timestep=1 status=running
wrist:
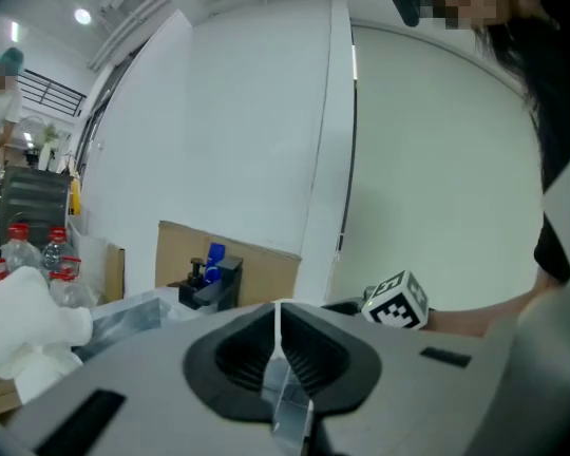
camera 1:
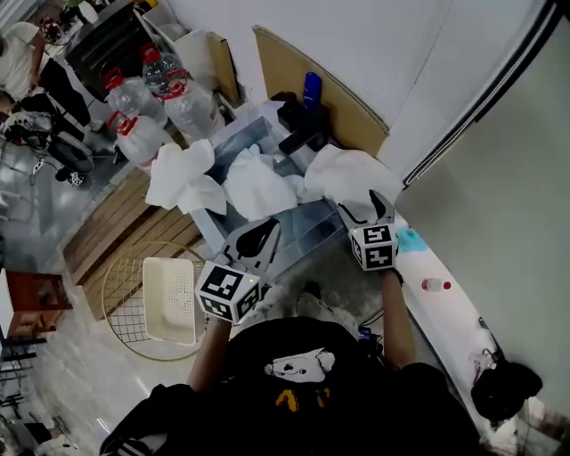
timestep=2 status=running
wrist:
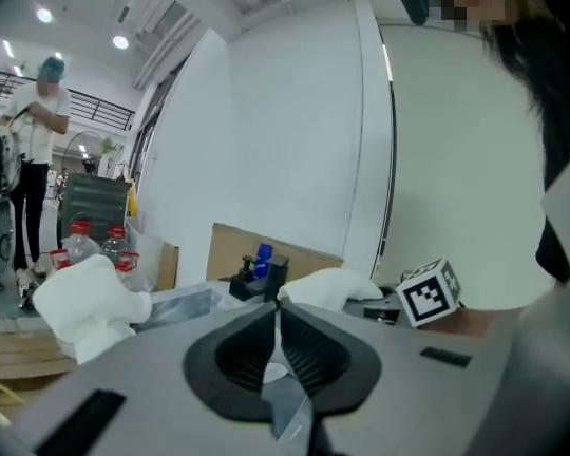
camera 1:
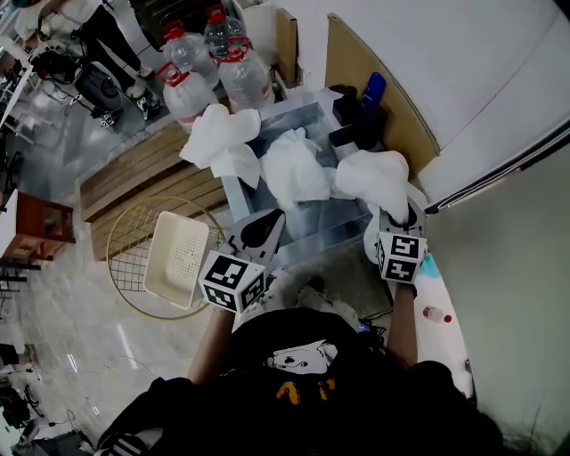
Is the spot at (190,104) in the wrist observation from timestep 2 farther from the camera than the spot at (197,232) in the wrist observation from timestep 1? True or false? true
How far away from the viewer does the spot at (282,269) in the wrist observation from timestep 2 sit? approximately 0.424m
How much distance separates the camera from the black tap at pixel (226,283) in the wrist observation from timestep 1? approximately 0.348m
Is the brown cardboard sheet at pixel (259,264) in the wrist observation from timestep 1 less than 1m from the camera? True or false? true
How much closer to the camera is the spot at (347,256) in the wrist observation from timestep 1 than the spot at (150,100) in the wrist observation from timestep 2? 2.665m
